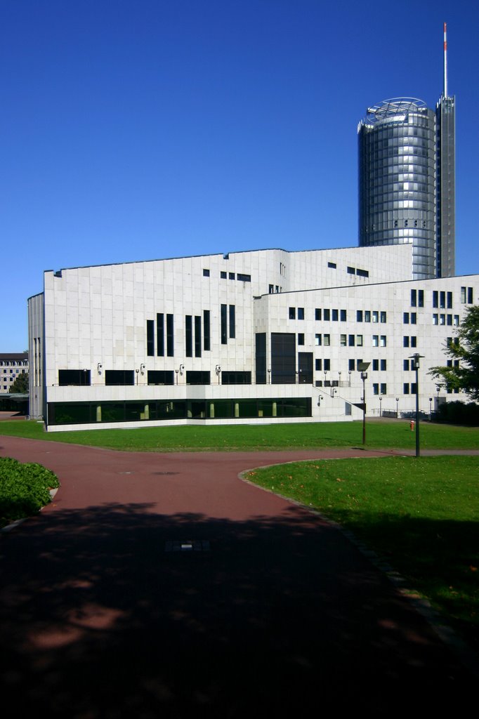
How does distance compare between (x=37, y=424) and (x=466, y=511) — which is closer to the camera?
(x=466, y=511)

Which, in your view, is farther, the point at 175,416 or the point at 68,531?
the point at 175,416

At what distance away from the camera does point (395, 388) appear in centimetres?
7569

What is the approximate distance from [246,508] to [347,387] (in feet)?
188

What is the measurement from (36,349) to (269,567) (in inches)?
2544

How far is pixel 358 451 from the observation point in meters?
34.3

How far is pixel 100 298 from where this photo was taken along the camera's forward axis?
60.8 meters

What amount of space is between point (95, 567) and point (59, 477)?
13.0m

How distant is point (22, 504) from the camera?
52.8ft

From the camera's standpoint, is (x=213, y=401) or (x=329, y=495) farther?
(x=213, y=401)

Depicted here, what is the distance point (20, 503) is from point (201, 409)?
1795 inches

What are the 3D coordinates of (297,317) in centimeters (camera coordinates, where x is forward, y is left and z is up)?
(7144, -714, 515)

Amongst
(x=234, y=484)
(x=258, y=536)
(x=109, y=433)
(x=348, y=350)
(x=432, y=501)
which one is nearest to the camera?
(x=258, y=536)

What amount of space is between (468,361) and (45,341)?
4494 cm

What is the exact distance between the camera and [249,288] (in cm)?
7150

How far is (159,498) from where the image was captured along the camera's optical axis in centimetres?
1897

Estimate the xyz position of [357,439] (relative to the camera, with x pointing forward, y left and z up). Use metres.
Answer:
(41.84, -8.55, -5.76)

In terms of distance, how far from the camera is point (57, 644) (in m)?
7.95

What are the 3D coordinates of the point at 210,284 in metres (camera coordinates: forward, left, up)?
(68.38, 3.44, 8.91)

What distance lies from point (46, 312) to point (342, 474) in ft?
142

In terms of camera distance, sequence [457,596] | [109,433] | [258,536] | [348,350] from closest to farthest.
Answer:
[457,596]
[258,536]
[109,433]
[348,350]

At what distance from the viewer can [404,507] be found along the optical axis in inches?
653

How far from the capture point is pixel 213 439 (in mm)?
40438
